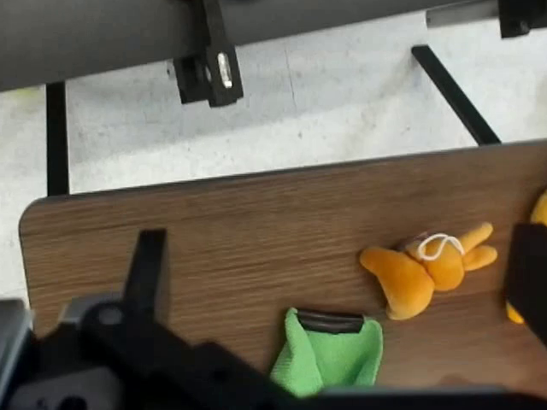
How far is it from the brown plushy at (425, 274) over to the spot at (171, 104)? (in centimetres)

They're about 72.7 cm apart.

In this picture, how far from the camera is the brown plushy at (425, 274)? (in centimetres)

It's 44.4 cm away.

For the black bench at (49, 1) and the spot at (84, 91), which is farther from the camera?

I think the spot at (84, 91).

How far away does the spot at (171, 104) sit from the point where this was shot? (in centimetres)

The depth is 107.6 cm.

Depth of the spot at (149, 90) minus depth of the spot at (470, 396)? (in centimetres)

96.2 cm more distance.

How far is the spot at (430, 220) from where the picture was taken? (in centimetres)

It's 46.2 cm away.

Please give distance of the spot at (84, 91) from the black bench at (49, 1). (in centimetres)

Estimated: 69.9 cm.

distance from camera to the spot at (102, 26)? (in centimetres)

That's 37.7 cm.

